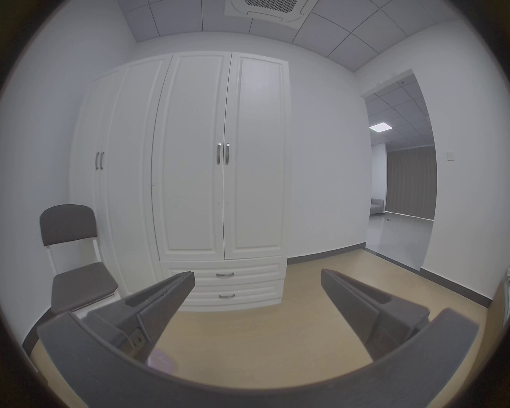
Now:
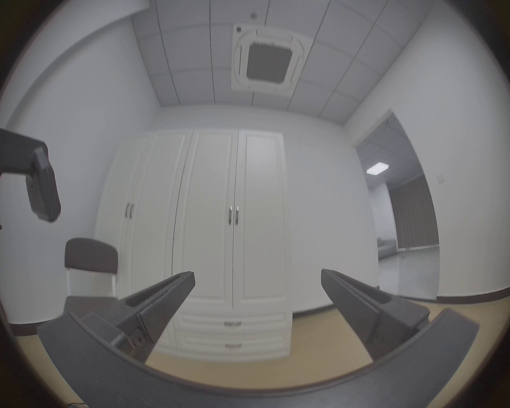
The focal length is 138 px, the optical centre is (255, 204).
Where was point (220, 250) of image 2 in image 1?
[207, 196]
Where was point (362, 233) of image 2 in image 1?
[358, 188]
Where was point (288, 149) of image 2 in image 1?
[290, 85]
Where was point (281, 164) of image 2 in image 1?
[284, 95]
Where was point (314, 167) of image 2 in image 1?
[318, 109]
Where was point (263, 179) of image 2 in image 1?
[261, 110]
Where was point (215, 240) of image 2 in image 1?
[201, 184]
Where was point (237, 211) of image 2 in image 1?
[227, 147]
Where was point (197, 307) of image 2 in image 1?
[186, 261]
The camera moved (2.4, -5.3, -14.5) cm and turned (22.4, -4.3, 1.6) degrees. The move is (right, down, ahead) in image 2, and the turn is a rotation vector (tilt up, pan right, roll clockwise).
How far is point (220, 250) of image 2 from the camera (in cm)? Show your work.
Match in image 1: (207, 196)
Lens distortion: small
Without the rotation = (207, 196) rotated by (-22.4, 4.3, -1.6) degrees = (217, 253)
Shift in x = 217 - 220 = -3 px, too small to triangulate
Estimated depth ≈ 84.1 cm
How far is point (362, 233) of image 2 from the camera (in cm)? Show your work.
Match in image 1: (358, 188)
Lens distortion: too large to triangulate
Estimated depth ≈ 163.4 cm
